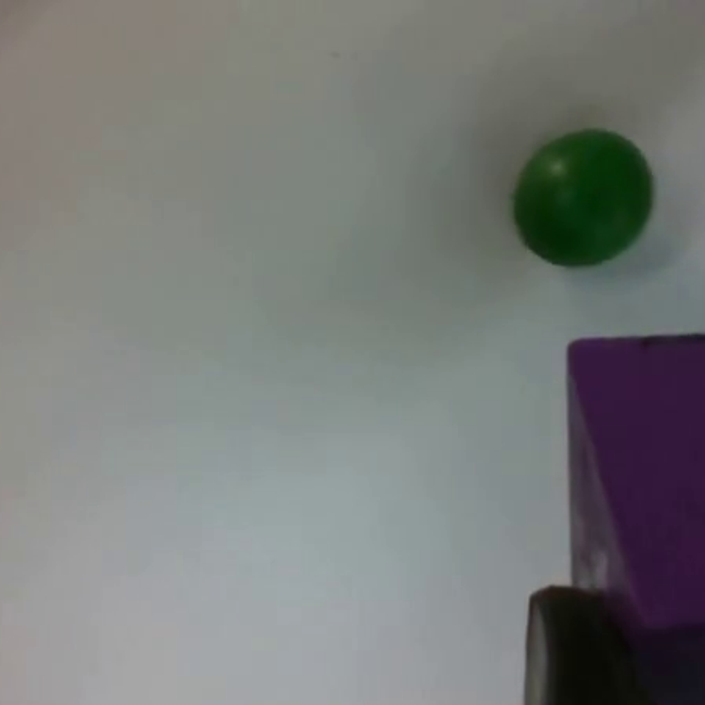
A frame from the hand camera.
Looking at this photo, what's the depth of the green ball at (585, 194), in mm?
The depth is 298 mm.
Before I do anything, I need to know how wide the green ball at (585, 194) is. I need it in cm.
4 cm, roughly.
